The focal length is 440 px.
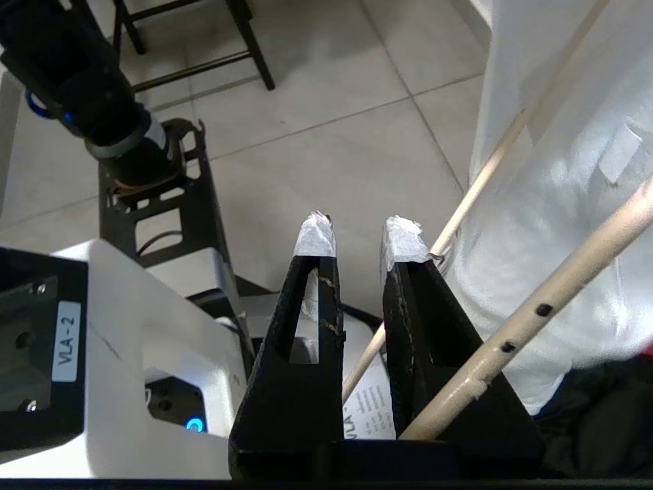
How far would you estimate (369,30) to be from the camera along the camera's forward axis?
1417 mm

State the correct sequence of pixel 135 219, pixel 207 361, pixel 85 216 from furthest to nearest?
pixel 85 216 → pixel 135 219 → pixel 207 361

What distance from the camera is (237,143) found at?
1.28 metres

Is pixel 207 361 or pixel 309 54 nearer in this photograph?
pixel 207 361

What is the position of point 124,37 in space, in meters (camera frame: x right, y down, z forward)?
(-0.730, -0.747, 1.582)

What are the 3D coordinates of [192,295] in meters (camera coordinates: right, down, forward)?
(-0.151, 0.057, 0.496)

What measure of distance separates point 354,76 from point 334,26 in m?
0.26

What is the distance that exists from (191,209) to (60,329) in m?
0.35

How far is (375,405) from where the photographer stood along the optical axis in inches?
24.69

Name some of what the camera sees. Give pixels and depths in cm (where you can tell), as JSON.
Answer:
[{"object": "black cloth", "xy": [604, 409], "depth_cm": 50.4}, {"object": "rail", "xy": [571, 286]}]

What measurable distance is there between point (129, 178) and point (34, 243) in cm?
89.1

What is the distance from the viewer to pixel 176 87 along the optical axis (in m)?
1.45

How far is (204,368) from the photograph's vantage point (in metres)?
0.40

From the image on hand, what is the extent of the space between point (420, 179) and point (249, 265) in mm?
476

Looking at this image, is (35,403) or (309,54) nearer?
(35,403)

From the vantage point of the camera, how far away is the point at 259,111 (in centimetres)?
132.5

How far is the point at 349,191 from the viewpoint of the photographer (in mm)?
1130

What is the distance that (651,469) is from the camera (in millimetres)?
472
